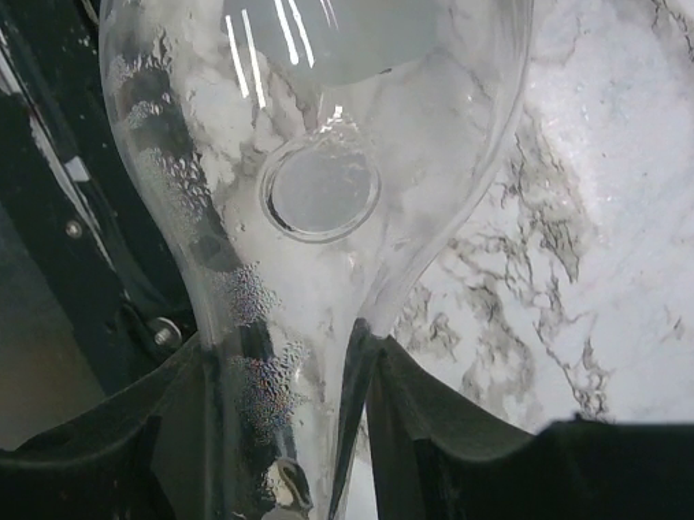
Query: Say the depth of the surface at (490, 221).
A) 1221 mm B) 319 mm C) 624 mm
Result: B
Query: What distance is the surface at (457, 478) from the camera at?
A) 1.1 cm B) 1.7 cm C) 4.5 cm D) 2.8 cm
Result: C
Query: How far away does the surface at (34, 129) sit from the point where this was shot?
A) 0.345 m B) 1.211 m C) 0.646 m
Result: A
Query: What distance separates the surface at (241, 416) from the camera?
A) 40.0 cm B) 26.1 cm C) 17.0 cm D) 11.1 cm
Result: D
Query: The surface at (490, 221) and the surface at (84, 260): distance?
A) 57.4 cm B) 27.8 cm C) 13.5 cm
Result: B
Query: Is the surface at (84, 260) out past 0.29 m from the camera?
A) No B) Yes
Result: B
